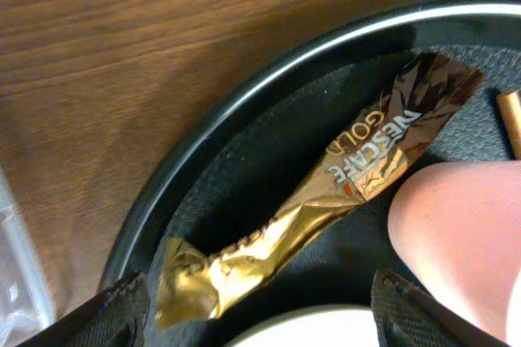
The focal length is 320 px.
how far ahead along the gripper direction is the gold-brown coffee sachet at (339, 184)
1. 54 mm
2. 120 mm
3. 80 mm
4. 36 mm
1.
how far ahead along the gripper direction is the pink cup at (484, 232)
9 mm
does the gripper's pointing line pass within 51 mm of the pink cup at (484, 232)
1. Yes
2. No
2.
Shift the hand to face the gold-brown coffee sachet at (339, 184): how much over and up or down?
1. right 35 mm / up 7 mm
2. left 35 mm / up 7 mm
1.
